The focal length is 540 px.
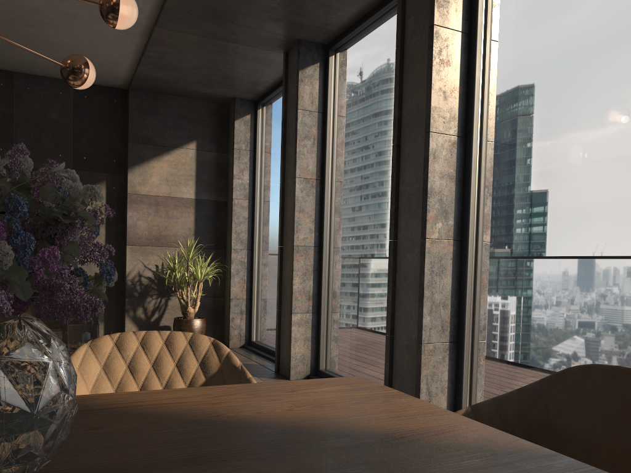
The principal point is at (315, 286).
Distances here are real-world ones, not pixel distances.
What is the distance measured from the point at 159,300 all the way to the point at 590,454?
591 cm

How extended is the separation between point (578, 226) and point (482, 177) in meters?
0.73

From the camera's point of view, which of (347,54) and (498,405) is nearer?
(498,405)

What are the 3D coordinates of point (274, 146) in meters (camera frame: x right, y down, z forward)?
(-0.46, -1.57, 6.11)

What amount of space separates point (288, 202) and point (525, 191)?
8.53 feet

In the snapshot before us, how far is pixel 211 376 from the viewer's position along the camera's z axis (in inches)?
58.9

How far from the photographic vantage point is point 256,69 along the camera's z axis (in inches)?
218

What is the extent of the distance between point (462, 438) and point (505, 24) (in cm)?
281

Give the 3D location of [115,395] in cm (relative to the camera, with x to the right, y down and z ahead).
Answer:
(-38, 21, 104)

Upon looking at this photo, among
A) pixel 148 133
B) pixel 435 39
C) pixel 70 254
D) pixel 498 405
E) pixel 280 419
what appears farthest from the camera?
pixel 148 133

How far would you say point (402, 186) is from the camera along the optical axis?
3.37m

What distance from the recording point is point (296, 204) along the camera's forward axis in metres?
4.81

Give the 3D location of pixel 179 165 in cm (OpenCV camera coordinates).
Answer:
(-165, -145, 656)

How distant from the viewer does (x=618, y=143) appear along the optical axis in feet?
7.72

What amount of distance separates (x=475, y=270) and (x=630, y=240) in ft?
3.12

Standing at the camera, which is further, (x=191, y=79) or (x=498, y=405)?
(x=191, y=79)

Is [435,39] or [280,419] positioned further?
[435,39]

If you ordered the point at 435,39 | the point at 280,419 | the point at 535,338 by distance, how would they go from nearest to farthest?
the point at 280,419 < the point at 535,338 < the point at 435,39

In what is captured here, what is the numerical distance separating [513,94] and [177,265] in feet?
14.0

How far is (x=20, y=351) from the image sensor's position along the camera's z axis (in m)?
0.57

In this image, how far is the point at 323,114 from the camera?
192 inches

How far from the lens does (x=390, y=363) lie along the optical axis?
3.43m

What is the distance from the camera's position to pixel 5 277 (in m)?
0.50
